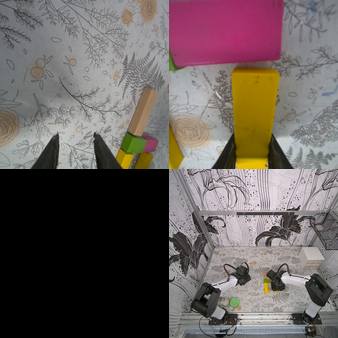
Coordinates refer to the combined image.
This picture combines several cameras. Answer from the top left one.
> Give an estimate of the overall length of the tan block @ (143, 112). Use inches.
About 3.4 in.
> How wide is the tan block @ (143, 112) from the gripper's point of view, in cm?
About 3.0 cm.
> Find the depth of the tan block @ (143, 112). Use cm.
About 17.9 cm.
